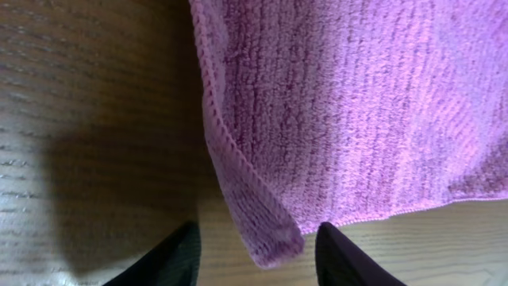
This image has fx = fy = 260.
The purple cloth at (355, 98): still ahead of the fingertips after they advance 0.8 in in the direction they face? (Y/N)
Y
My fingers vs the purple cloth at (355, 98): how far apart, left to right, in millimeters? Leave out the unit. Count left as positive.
-45
